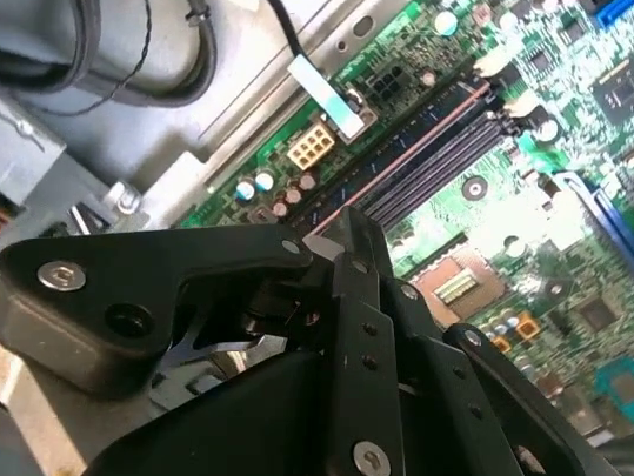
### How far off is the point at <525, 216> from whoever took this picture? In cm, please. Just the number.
21.5

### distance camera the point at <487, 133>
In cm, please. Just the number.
19.2

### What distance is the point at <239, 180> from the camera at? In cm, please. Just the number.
21.1

